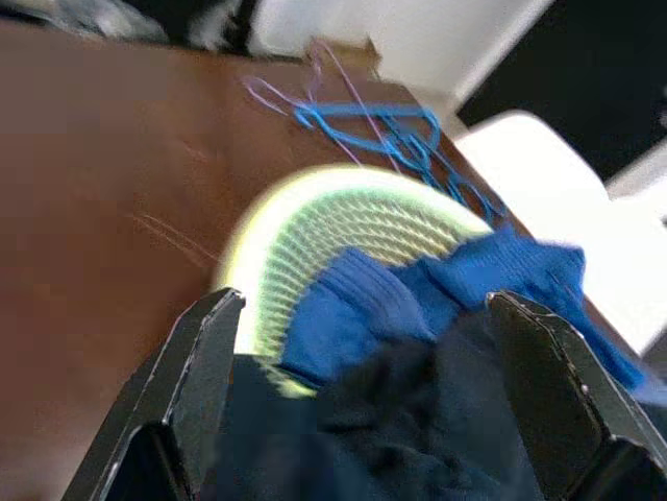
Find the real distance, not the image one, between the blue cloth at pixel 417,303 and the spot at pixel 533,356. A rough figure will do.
0.19 m
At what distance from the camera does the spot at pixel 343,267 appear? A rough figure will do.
0.29 m
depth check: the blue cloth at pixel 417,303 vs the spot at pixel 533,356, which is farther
the blue cloth at pixel 417,303
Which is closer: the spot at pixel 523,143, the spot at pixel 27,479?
the spot at pixel 27,479
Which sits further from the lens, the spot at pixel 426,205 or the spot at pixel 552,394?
the spot at pixel 426,205
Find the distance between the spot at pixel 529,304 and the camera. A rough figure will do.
0.10 m
